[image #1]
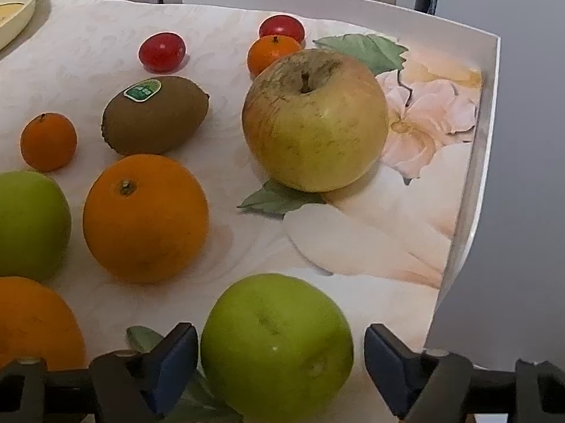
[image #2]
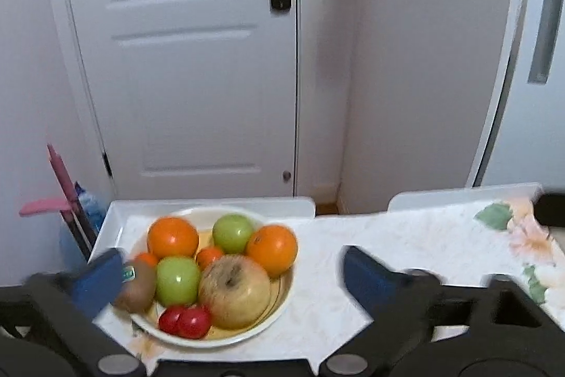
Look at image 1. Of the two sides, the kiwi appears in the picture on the left.
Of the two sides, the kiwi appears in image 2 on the left.
